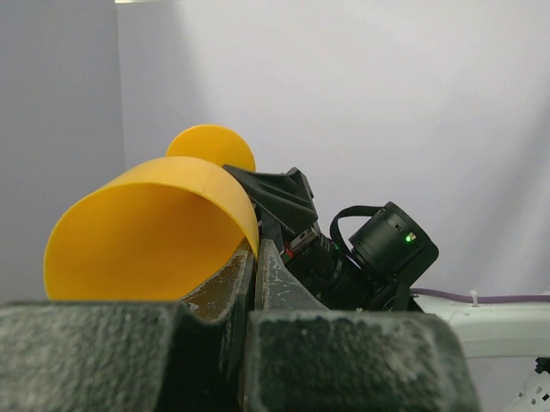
### Distance of the point at x=140, y=59 from camera < 1000 mm?
yes

### Checking: how far is the point at x=404, y=195 from my camera right now?
680 mm

### Guess how far the point at x=243, y=129 is from the lens.
748 mm

### Which of these is closer to the viewer: the point at x=322, y=345 or the point at x=25, y=158?
the point at x=322, y=345

### What's the depth of the point at x=85, y=272 in this frame?
146 mm

### Can you measure the point at x=85, y=272 to the point at x=322, y=345?
142 mm

### Tell me how far into the scene the point at x=505, y=188 sits, measured from the camera.
624 mm

### How far would I have to move to get from the point at x=243, y=129 to the point at x=25, y=158 in a straight line?
430 mm

